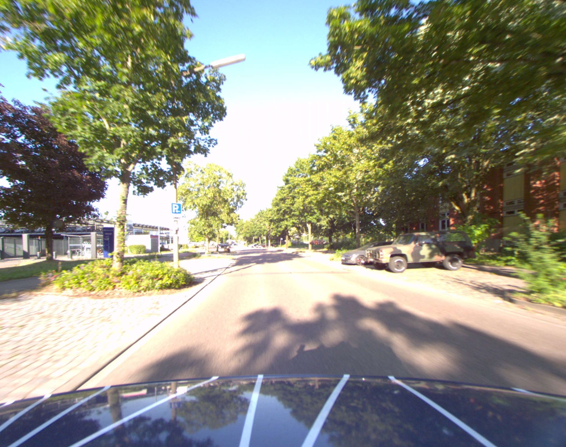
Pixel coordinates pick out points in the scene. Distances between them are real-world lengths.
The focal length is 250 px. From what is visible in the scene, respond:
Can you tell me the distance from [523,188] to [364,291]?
2460cm

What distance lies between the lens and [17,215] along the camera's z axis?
1510 cm

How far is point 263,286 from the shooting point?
9756mm

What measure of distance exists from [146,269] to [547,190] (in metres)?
29.3

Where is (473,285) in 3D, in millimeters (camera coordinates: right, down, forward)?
(6814, 2276, 9680)

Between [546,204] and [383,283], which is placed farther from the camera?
[546,204]

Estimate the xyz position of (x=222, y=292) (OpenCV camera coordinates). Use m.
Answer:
(-2.13, 2.40, 8.45)

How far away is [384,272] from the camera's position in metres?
14.0

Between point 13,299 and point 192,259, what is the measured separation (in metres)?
17.3

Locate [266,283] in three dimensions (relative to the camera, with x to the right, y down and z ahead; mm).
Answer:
(-730, 2536, 10593)

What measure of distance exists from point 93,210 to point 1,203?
576 cm

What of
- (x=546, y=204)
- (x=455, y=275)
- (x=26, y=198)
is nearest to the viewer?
(x=455, y=275)

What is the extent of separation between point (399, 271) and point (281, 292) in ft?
22.6

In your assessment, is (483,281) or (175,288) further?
(483,281)

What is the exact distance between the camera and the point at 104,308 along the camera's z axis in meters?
6.10

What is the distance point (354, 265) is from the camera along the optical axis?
17.7 metres

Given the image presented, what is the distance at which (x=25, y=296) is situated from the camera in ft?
21.9

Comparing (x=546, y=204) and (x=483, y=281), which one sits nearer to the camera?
(x=483, y=281)

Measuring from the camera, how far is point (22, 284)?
27.9 ft

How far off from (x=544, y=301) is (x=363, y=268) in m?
10.3

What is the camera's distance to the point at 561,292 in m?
5.76

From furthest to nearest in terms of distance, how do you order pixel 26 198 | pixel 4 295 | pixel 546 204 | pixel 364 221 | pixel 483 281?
pixel 364 221, pixel 546 204, pixel 26 198, pixel 483 281, pixel 4 295

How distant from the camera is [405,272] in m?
12.5
